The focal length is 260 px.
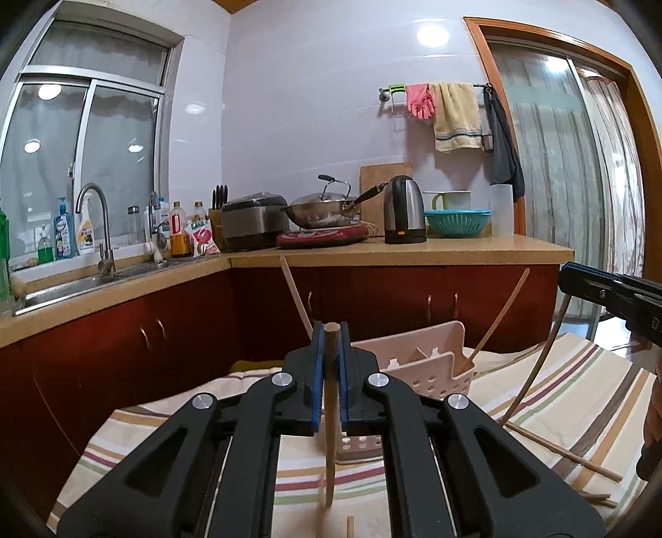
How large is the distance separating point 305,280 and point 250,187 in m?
0.969

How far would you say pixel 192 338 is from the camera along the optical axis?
2.315ft

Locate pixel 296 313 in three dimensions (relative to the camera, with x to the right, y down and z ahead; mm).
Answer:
(-119, 152, 831)

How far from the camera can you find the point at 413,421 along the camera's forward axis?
0.058 meters

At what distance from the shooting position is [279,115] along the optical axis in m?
1.321

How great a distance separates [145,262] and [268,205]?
2.198 feet

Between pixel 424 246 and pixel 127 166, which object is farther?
pixel 127 166

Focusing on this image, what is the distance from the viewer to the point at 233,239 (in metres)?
1.018

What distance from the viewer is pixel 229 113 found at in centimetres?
145.2

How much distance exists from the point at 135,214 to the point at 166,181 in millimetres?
272

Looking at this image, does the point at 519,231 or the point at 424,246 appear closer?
the point at 424,246

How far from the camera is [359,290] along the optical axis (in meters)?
0.731

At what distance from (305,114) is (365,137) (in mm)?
389

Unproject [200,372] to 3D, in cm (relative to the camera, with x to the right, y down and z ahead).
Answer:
(-43.4, 34.7, 71.4)

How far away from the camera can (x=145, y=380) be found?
0.510m

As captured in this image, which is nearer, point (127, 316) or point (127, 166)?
point (127, 316)

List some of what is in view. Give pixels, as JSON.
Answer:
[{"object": "upright wooden chopstick", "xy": [329, 434]}]

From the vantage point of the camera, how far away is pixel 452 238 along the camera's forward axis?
2.993 ft
